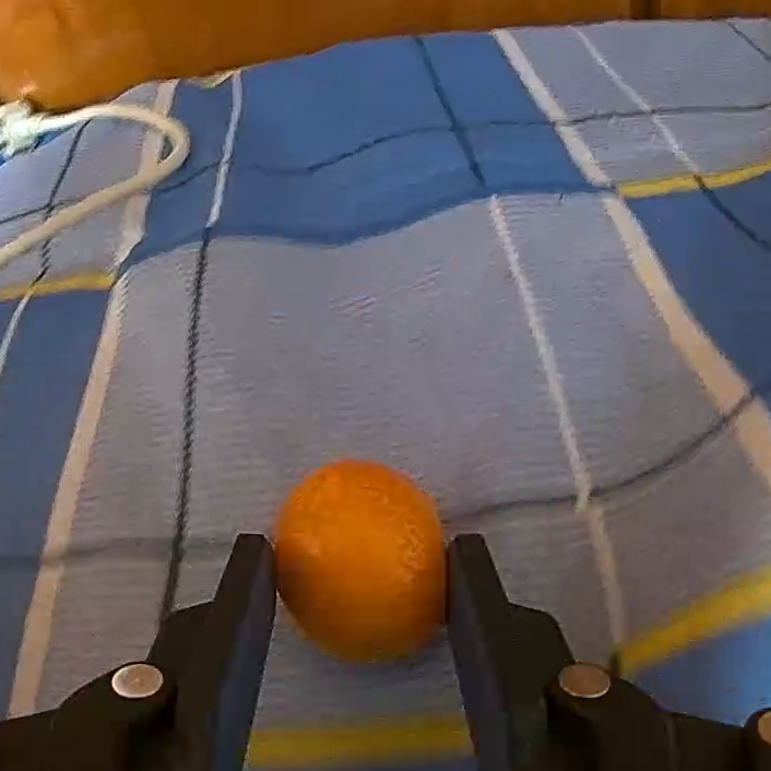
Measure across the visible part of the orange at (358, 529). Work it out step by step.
Real size ≈ 3.8 cm
Edge pixels: (357, 459), (362, 660)
Size in the image = √((362 − 357)² + (660 − 459)²) = 201 px
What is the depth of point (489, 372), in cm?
16.5
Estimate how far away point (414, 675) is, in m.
0.121
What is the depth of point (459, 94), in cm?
25.9
